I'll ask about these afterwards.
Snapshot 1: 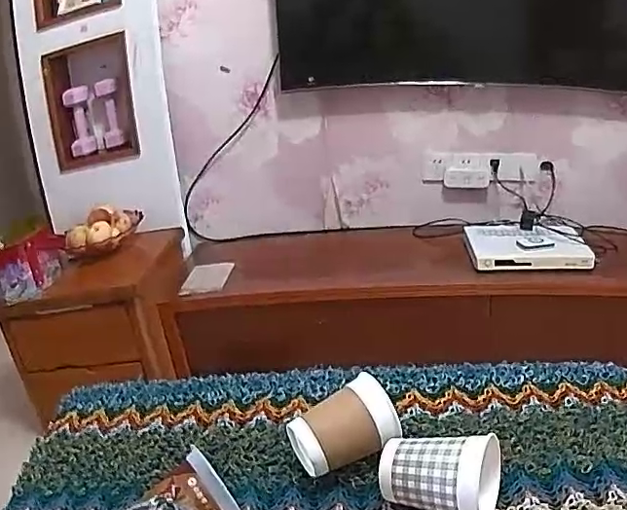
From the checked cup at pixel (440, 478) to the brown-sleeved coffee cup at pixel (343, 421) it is 10.3cm.
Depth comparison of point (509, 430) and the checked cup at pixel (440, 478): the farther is point (509, 430).
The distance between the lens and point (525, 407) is 55.2cm.
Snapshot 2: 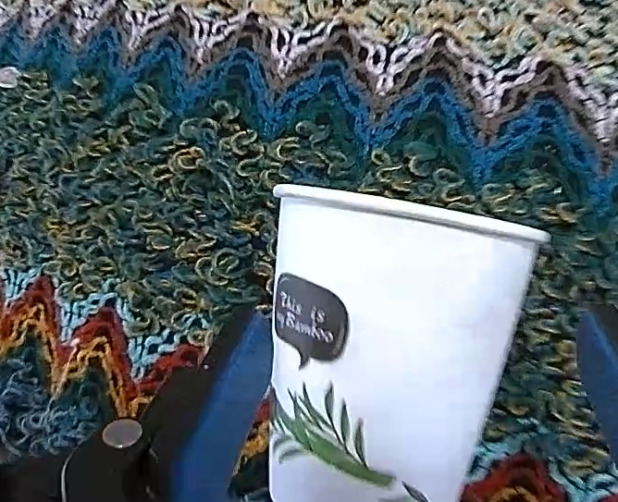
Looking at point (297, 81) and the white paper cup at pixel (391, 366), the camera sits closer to the white paper cup at pixel (391, 366).
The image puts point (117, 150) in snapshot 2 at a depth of 23.1cm.
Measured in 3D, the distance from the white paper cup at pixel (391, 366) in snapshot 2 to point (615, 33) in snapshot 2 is 14.5cm.
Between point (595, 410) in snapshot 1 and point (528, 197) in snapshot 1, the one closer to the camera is point (595, 410) in snapshot 1.
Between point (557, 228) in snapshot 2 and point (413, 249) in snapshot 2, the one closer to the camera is point (413, 249) in snapshot 2.
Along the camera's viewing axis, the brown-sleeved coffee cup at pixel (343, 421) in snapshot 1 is 48.5cm out.
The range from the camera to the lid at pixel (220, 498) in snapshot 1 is 40.3cm.
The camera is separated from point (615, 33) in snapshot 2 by 17.2cm.
